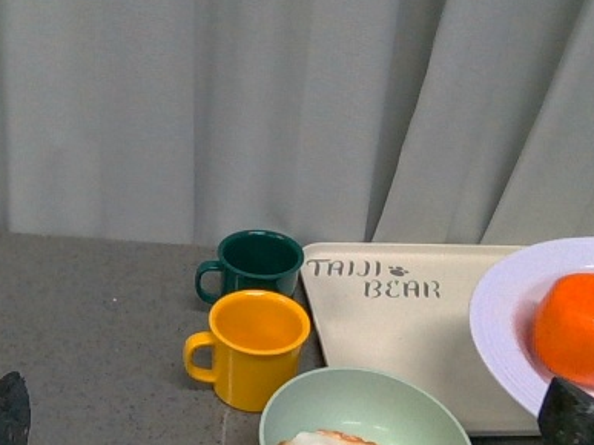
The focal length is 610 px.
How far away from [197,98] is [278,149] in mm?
97

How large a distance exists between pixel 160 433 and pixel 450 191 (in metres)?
0.398

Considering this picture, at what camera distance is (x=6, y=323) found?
20.73 inches

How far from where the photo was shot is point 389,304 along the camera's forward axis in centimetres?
61.7

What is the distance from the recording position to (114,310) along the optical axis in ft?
1.840

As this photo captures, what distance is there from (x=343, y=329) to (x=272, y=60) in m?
0.262

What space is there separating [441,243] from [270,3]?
318 millimetres

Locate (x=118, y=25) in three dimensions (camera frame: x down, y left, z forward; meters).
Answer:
(-0.179, 0.162, 0.560)

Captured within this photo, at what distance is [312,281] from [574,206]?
11.52 inches

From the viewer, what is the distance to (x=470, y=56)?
1.950ft

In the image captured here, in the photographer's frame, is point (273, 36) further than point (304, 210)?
No

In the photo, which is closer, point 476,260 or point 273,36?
point 273,36

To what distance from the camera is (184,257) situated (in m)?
0.661

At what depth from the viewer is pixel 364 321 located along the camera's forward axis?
59.0cm

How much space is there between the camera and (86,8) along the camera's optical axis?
1.826ft

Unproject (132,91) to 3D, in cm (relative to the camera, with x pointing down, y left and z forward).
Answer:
(-12.6, 15.9, 59.1)

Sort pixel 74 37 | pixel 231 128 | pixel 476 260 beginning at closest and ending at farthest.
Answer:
pixel 74 37
pixel 231 128
pixel 476 260

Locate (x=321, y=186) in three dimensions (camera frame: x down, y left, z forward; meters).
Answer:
(-0.036, -0.024, 0.654)

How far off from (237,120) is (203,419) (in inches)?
11.96

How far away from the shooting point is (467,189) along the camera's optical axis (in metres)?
0.685

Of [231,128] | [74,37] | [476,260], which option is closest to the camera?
[74,37]

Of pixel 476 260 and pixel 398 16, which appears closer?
pixel 398 16

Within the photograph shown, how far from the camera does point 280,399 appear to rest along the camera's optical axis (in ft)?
1.330
